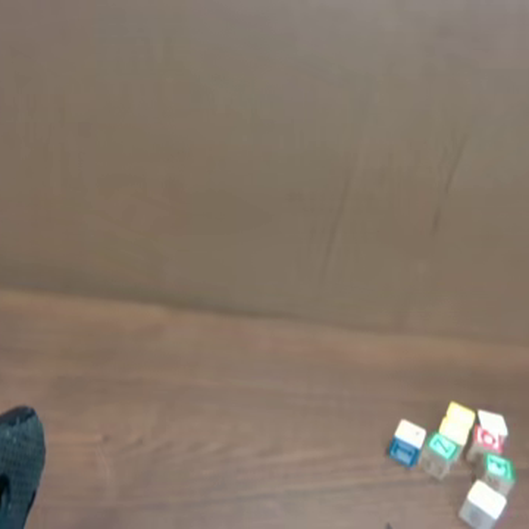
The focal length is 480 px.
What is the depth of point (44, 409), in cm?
49.9
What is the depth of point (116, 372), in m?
0.568
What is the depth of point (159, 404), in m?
0.535
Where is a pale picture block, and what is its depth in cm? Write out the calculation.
Location: (406, 447)
Opposite edges: (400, 461), (415, 425)
Size in pixels = sqrt((415 - 400)^2 + (461 - 425)^2) = 39 px
True size ≈ 4.3 cm
Distance from the camera = focal length * true size / size in pixels = 480 * 4.3 / 39 = 52.9 cm
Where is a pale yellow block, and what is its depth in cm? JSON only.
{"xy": [454, 431], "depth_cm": 53.7}
